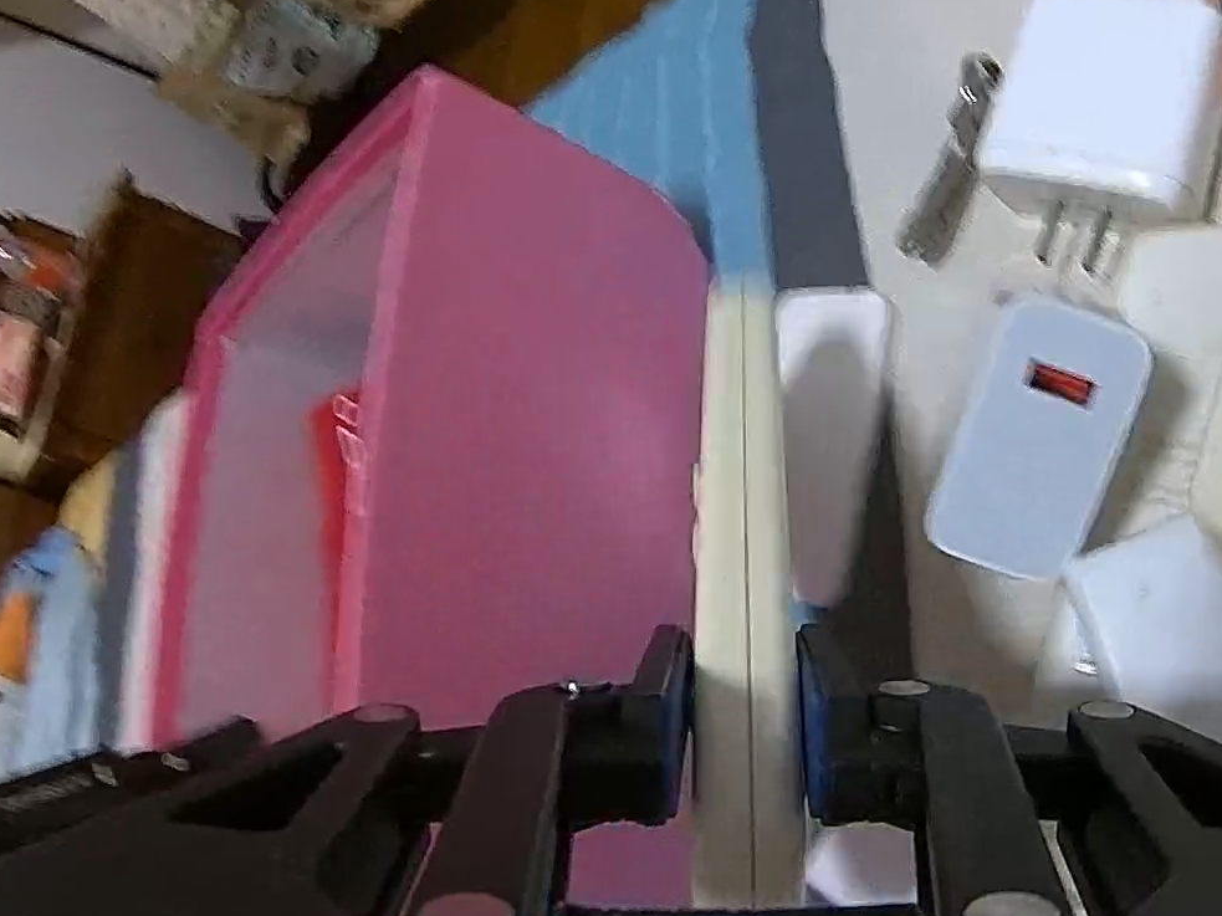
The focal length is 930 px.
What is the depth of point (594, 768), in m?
0.10
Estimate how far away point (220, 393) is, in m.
0.35
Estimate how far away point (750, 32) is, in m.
0.33
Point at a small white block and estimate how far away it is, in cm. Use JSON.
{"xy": [831, 435], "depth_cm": 24.2}
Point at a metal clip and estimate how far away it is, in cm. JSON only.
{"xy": [947, 175], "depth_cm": 24.0}
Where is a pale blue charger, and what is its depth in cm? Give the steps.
Pixel: (1041, 435)
Edges: (993, 572), (1087, 309)
Size in the image = √((1087 − 993)² + (572 − 309)²) = 279 px
Physical size ≈ 5.0 cm
Depth = focal length × physical size / size in the image = 930 × 5.0 / 279 = 16.7 cm
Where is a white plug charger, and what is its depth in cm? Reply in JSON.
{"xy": [1103, 113], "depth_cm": 18.8}
